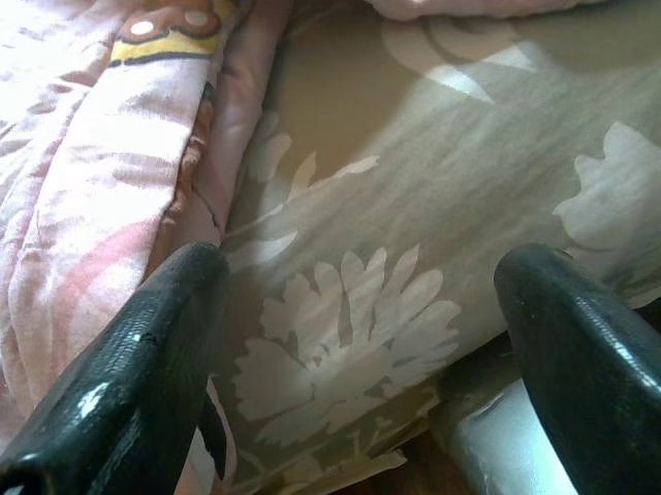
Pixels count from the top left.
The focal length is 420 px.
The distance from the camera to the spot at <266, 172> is 19.5 cm.
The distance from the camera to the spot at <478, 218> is 17.5 cm.
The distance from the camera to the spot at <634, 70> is 16.9 cm.
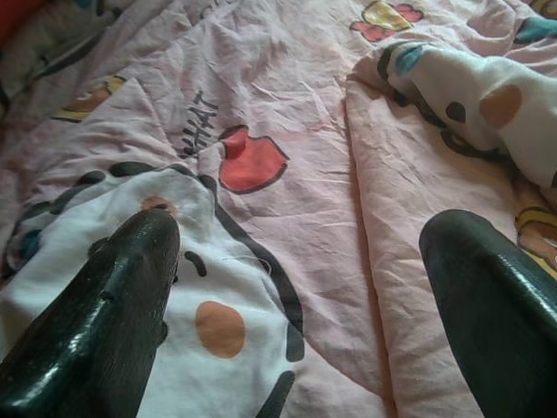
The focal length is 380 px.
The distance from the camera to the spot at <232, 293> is 23.2 cm.
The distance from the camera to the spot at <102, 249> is 7.8 cm.
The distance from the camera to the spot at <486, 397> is 7.4 cm.
